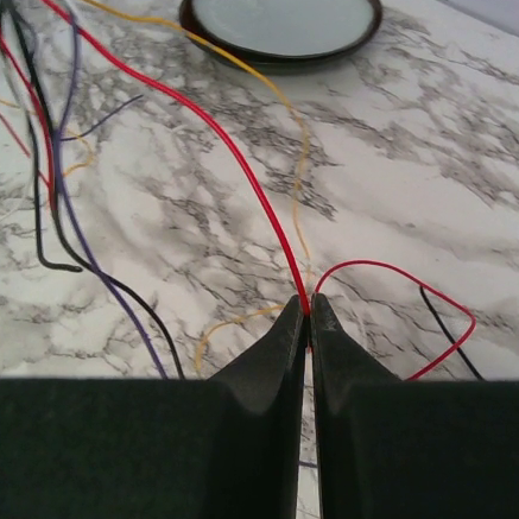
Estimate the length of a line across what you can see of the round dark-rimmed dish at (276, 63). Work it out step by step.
Actual size ≈ 19.7 cm
Edges: (179, 18), (381, 18)
Size in the image = 381 − 179 = 202 px
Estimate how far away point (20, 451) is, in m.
0.030
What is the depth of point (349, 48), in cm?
42.6
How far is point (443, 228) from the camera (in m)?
0.337
